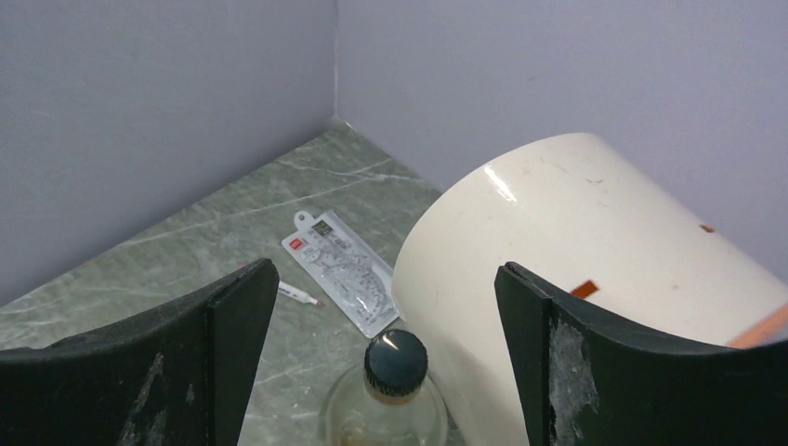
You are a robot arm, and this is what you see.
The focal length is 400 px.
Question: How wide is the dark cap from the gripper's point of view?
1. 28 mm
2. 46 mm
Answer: 1. 28 mm

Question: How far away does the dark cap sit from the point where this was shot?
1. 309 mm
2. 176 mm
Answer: 2. 176 mm

